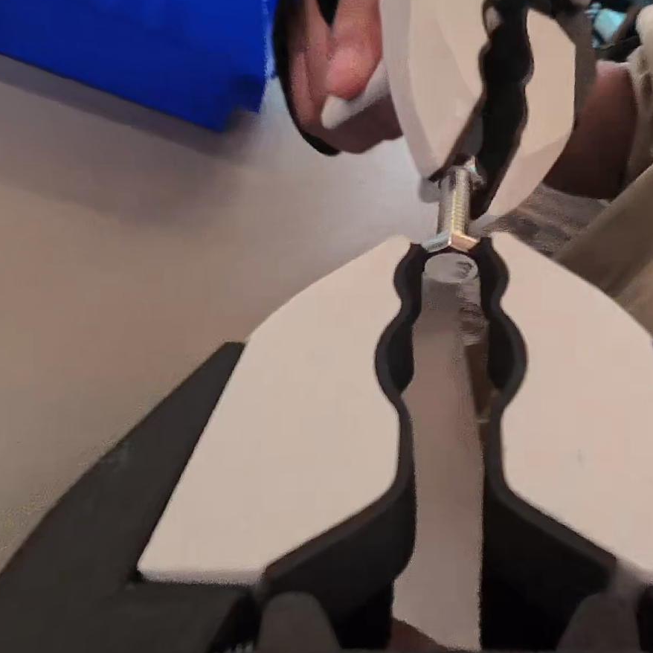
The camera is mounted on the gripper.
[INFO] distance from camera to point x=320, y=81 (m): 0.224
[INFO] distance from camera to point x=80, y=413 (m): 0.254
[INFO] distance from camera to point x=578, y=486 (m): 0.068
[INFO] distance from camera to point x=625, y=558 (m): 0.060
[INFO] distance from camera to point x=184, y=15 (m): 0.356
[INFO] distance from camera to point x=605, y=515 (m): 0.064
